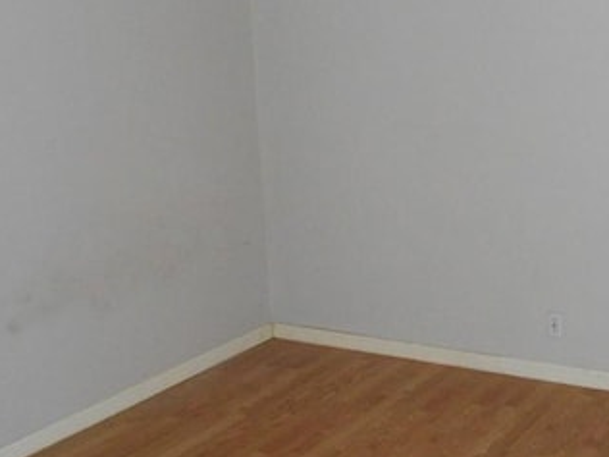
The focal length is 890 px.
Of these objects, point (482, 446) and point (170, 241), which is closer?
point (482, 446)

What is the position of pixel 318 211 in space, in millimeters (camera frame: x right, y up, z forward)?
(80, 93, 4701)

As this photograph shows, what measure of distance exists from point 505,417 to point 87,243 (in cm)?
192

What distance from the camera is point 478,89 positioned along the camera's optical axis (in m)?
4.01

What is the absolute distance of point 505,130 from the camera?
3.97 m

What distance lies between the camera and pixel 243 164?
4728 mm

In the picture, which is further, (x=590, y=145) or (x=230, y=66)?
(x=230, y=66)

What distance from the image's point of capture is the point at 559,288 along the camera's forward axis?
3.99 meters

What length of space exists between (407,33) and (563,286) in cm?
139

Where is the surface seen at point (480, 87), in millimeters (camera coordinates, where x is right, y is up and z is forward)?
(806, 644, 4003)

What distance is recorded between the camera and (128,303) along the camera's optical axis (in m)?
4.18

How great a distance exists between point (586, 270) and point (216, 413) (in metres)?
1.76

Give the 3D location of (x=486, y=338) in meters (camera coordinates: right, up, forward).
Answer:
(0.88, -0.53, 4.27)

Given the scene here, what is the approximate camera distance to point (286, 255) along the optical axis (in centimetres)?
489

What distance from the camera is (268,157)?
481 centimetres

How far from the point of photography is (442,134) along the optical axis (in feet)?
13.7

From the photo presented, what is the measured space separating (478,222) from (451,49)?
0.82 meters

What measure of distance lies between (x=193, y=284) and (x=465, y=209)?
54.6 inches

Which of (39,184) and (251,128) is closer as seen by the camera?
(39,184)

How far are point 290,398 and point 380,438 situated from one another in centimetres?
63

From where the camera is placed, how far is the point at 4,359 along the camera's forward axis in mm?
3706
